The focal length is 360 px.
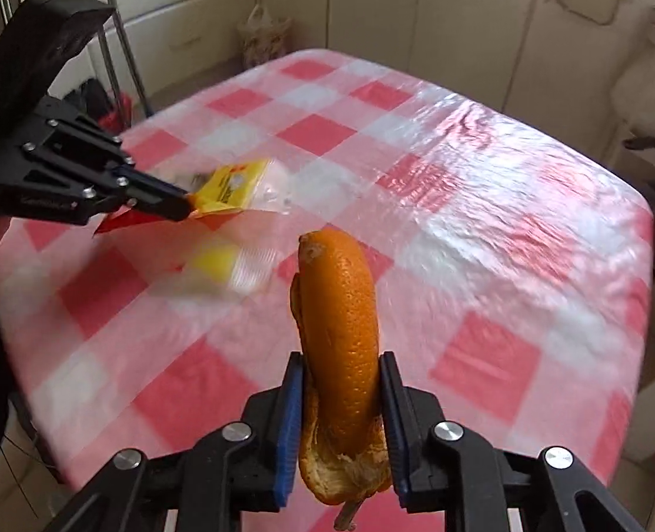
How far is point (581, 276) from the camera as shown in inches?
8.52

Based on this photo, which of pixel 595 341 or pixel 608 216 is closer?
pixel 595 341

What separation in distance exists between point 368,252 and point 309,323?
13.3cm

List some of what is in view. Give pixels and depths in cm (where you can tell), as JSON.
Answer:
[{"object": "wrapper", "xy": [231, 185], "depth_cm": 23.0}, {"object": "curled orange peel", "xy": [343, 305], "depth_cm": 9.9}, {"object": "blurred yellow-and-clear scrap", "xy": [226, 264]}, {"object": "table", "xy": [461, 211], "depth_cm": 25.6}]

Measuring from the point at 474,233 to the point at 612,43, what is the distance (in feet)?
3.099

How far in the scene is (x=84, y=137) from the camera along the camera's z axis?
18.0 cm

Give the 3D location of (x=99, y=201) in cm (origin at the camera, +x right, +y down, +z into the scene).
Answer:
(-12.2, -3.5, 16.3)

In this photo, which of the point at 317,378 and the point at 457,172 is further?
the point at 457,172

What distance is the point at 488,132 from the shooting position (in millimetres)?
332

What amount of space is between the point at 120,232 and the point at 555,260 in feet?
1.060

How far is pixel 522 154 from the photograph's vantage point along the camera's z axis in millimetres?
309

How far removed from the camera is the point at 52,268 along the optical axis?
21.5 centimetres

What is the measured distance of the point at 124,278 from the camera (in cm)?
21.3

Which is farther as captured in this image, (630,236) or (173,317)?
(630,236)

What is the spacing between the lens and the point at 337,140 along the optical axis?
31.1cm

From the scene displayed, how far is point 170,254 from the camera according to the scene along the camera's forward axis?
0.227 m

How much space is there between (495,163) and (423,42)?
0.985 m

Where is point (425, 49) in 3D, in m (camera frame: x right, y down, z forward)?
(0.320, -0.734, 1.028)
